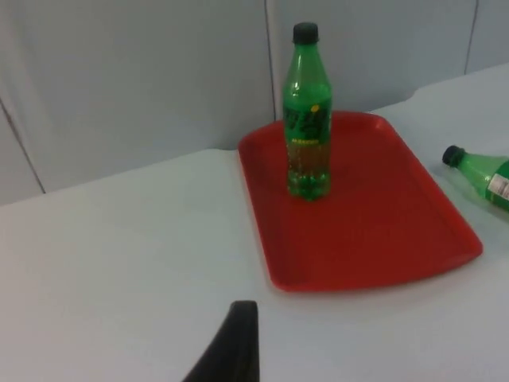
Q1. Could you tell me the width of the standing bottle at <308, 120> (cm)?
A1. 6.0 cm.

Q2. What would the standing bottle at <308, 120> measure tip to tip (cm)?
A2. 23.9 cm.

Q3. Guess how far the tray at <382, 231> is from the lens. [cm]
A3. 62.8 cm.

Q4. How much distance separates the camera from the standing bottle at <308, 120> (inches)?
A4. 23.7 in.

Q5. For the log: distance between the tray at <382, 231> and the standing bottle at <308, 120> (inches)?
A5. 6.7 in.

